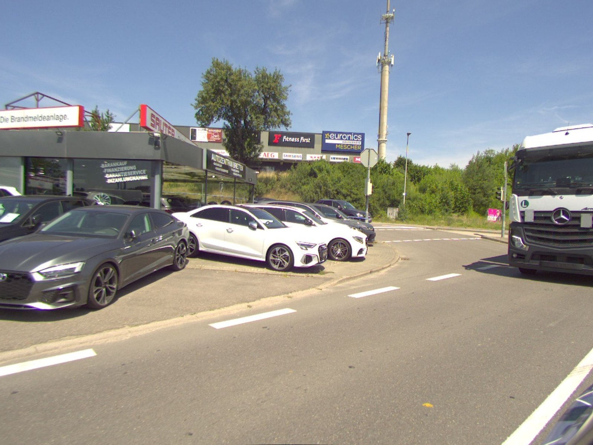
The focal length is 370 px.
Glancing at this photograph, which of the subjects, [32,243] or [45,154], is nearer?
[32,243]

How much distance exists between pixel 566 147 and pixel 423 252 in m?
7.21

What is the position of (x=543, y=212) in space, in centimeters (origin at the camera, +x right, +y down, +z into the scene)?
(619, -25, 927)

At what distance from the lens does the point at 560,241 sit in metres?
8.91

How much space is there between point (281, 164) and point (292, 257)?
169 feet

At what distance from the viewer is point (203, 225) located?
9524mm

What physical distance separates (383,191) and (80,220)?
34998 mm

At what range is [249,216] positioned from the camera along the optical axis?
31.0 feet

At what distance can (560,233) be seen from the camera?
353 inches

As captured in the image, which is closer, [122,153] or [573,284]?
[573,284]

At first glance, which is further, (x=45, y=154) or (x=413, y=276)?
(x=45, y=154)

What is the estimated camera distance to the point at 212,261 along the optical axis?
944cm

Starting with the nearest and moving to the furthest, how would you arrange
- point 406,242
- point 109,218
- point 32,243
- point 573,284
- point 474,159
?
point 32,243
point 109,218
point 573,284
point 406,242
point 474,159

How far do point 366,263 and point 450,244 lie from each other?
9.11 meters

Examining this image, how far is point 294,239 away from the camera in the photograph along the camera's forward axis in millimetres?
8833

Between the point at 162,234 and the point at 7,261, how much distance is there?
2767 millimetres

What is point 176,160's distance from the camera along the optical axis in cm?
1141

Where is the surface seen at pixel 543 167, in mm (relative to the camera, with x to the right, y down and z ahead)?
(6856, -1468, 10279)

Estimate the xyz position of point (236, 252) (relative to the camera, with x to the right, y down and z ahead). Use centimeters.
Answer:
(-150, 72, 923)

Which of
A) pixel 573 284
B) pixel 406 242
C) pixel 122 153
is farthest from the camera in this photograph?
pixel 406 242

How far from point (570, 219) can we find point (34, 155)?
14.7 m

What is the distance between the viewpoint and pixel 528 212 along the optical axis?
944 centimetres

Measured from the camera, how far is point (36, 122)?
13301 millimetres
